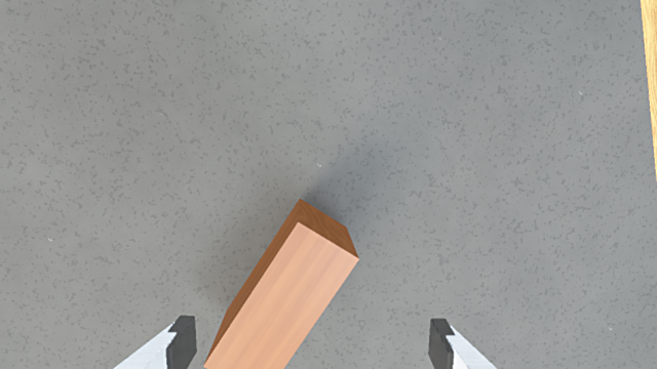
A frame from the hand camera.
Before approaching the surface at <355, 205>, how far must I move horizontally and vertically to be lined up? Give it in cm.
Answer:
right by 2.9, up by 2.1
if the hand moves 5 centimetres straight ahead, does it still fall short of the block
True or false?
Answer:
true
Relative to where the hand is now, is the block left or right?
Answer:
left
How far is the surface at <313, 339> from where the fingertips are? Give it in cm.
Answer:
17.5
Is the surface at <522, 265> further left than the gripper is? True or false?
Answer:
false
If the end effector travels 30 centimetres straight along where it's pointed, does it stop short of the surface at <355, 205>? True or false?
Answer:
false
